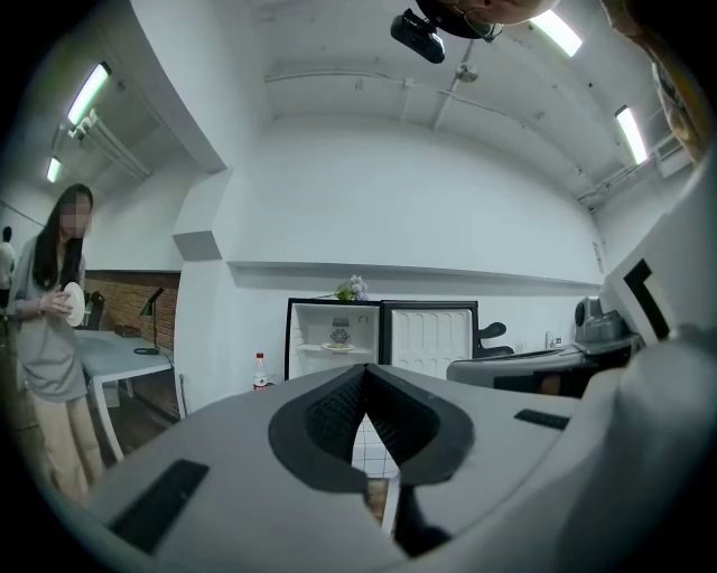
How much distance separates the camera from the plate at 338,347 (centimetres)? Leave out the unit.
69.3

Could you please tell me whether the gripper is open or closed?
Closed, with its tips together

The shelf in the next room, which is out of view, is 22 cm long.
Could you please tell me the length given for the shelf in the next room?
22 cm

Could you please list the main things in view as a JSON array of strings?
["gripper", "person", "plate", "table", "desk lamp", "bottle", "small fridge", "flowers", "ceiling lights"]

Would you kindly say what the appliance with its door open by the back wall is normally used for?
It is normally used to keep food and drinks cold.

